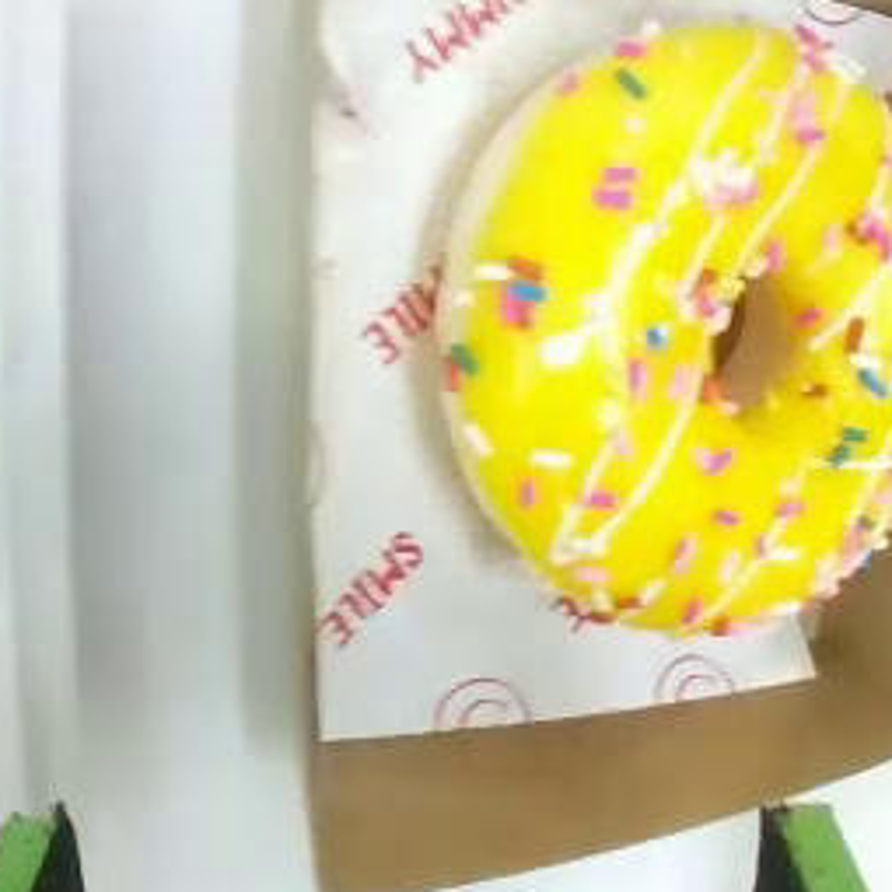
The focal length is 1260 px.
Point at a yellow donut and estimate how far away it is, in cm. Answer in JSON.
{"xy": [697, 166], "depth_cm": 16.2}
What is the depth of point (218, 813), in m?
0.199
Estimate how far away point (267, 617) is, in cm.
19.4
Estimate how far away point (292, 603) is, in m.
0.194
